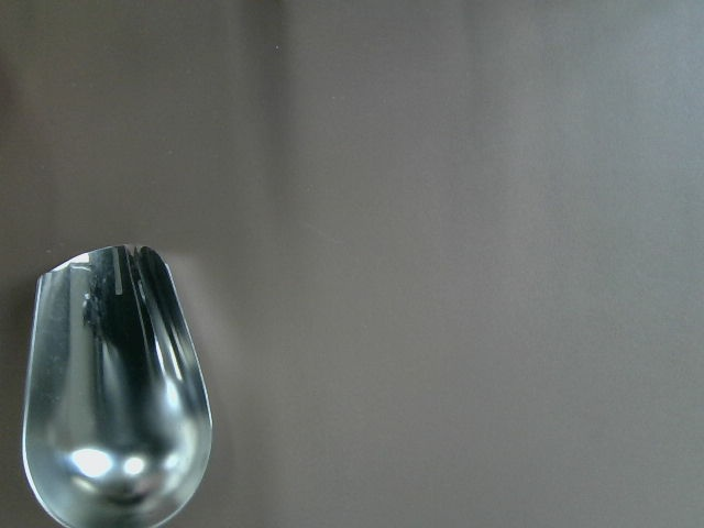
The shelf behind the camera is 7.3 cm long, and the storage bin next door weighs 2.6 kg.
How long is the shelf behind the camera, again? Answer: 7.3 cm
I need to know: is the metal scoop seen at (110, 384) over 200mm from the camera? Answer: Yes
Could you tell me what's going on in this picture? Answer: A shiny, rounded metal scoop sits at the lower left against a plain grey-brown surface. The rest of the view is empty apart from soft shadows and a lighter area toward the right. Bright reflections of lights show in the rounded end of the scoop.
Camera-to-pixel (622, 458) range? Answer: Roughly 308mm
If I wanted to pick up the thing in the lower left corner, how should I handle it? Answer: Grip it gently but firmly, since its smooth, polished surface could slip, and take care around the thin rim.
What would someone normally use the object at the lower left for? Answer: It looks like a metal scoop, normally used for scooping up loose things such as flour, grain or ice.
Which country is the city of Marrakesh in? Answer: Marrakesh is in Morocco.
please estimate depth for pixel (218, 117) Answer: Roughly 284mm
